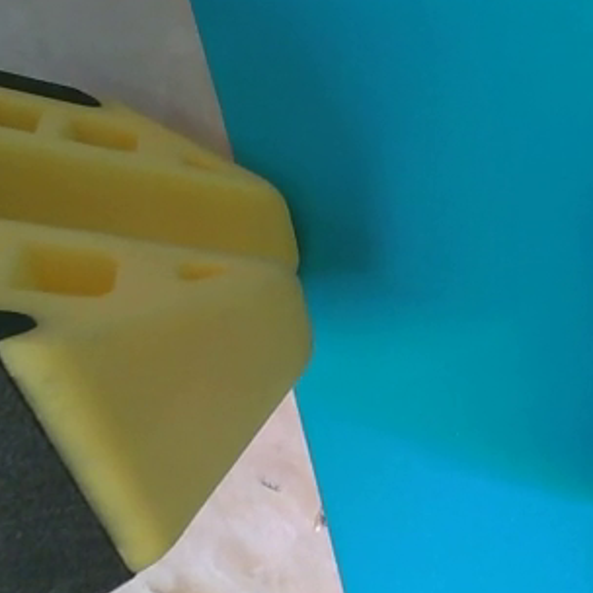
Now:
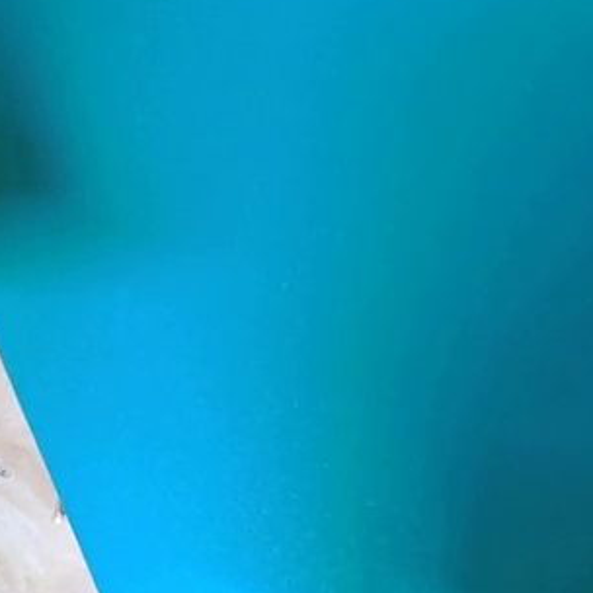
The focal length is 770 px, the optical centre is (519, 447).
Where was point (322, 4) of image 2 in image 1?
out of view
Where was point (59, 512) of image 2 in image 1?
[320, 521]
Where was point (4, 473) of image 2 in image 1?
[278, 488]
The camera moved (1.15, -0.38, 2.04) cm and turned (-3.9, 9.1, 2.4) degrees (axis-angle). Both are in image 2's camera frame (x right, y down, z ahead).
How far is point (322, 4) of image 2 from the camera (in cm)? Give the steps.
Match in image 1: out of view, so can't triangulate
Depth by eye ≈ 7.3 cm
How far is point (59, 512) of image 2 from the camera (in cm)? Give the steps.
Match in image 1: (320, 521)
Lens distortion: too large to triangulate
Depth by eye ≈ 12.2 cm
